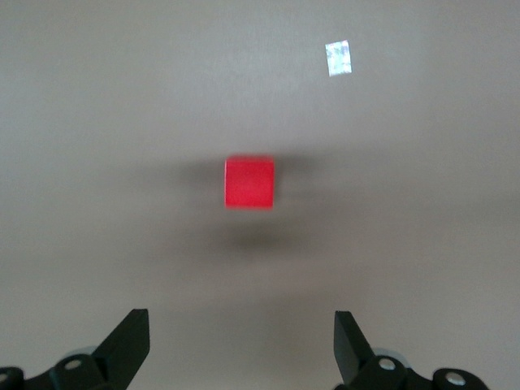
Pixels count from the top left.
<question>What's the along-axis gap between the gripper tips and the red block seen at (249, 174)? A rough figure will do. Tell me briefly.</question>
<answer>Approximately 15 cm.</answer>
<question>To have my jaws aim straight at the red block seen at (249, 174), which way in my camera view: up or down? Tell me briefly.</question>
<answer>Camera frame says up.</answer>
